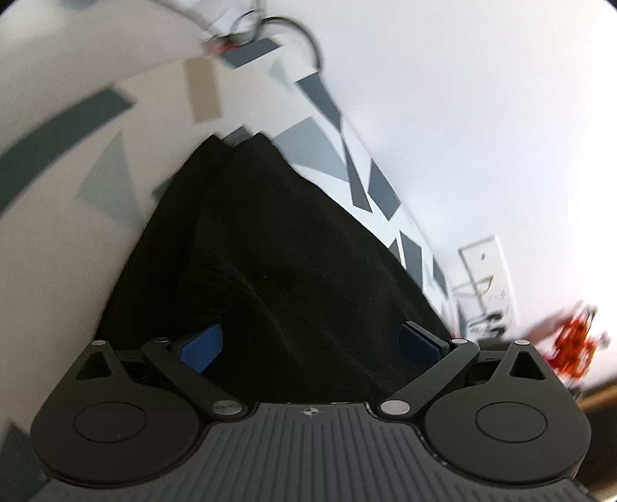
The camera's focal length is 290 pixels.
depth reading for the point at 433,218: 22 inches
further back: the point at 376,15 or the point at 345,89: the point at 345,89
line length the point at 102,159 to the point at 433,218: 22 inches
closest to lens, the point at 374,96 or the point at 453,427: the point at 453,427
camera range to the point at 544,158: 16 inches
camera range to the point at 102,159: 5 inches
